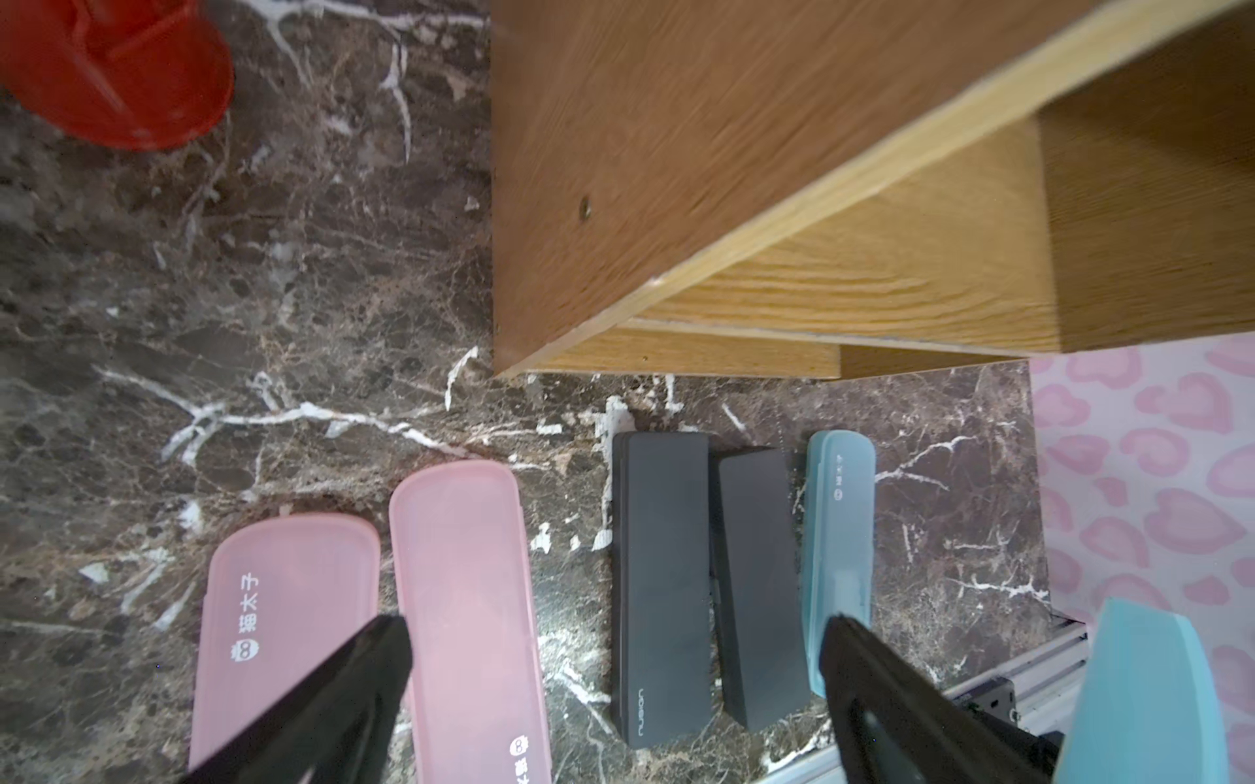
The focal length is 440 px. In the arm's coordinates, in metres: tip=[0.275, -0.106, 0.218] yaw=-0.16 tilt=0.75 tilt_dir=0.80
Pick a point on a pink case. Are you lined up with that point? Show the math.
Pink case: pixel (459, 537)
Spot straight below the gripper: (467, 519)
Error right in the image ≈ -0.005 m
Error up in the image ≈ -0.009 m
Image right, in the arm's axes = (cos(yaw), sin(yaw)) = (cos(-0.16), sin(-0.16)) = (0.987, -0.159)
Image up, in the arm's axes = (-sin(yaw), cos(yaw)) = (0.159, 0.987)
Move = error right × image right + error up × image up = -0.005 × (0.987, -0.159) + (-0.009) × (0.159, 0.987) = (-0.006, -0.008) m
Target = tip + move = (0.275, -0.106) + (-0.006, -0.008) = (0.269, -0.114) m
Length of the move = √((-0.006)² + (-0.008)²) = 0.010 m
Lined up (within 0.02 m)? 0.010 < 0.02, so yes
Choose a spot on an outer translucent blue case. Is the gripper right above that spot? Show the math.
Outer translucent blue case: pixel (838, 529)
Spot straight below the gripper: (467, 519)
Error right in the image ≈ 0.320 m
Error up in the image ≈ -0.030 m
Image right, in the arm's axes = (cos(yaw), sin(yaw)) = (cos(-0.16), sin(-0.16)) = (0.987, -0.159)
Image up, in the arm's axes = (-sin(yaw), cos(yaw)) = (0.159, 0.987)
Move = error right × image right + error up × image up = 0.320 × (0.987, -0.159) + (-0.030) × (0.159, 0.987) = (0.311, -0.080) m
Target = tip + move = (0.275, -0.106) + (0.311, -0.080) = (0.586, -0.186) m
Length of the move = √(0.311² + (-0.080)²) = 0.321 m
Lined up (within 0.02 m)? 0.321 ≥ 0.02, so no
